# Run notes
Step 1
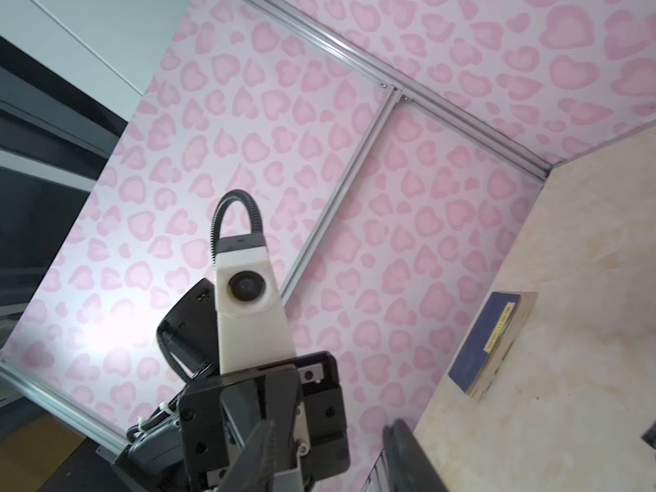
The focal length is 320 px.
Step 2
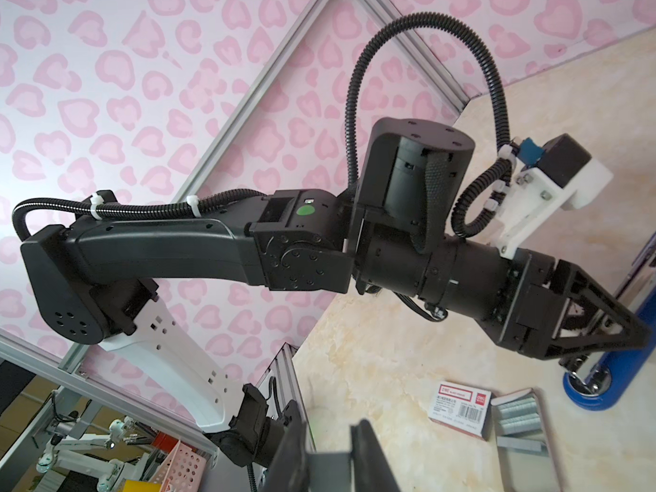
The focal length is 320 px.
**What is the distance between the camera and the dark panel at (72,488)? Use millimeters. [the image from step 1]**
775

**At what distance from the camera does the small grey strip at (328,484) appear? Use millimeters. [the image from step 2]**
79

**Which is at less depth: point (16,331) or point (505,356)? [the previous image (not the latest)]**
point (505,356)

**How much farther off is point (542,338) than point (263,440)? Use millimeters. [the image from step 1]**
384

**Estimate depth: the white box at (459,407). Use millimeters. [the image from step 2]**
318

